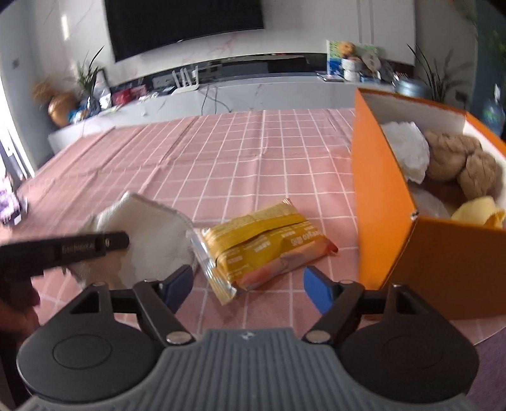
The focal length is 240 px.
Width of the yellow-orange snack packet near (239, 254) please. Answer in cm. 6.0 centimetres
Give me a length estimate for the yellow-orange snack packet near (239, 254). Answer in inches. 4.2 inches
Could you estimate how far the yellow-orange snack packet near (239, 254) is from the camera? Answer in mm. 188 millimetres
